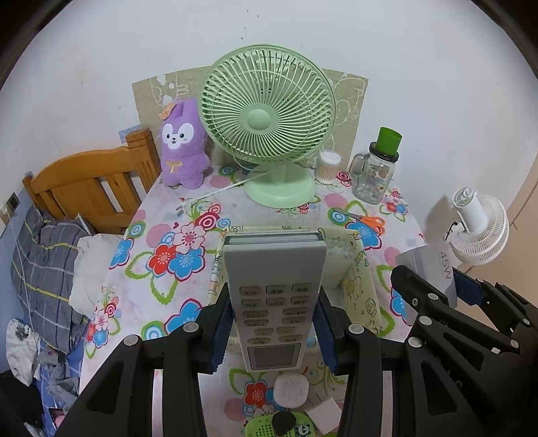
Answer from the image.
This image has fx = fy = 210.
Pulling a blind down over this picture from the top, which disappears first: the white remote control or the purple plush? the purple plush
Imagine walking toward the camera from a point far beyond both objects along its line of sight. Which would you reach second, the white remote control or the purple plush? the white remote control
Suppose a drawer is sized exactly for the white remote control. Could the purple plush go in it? no
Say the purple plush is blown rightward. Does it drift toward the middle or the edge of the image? the middle
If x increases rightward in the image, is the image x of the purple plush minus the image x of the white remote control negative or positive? negative
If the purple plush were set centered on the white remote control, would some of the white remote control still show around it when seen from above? no
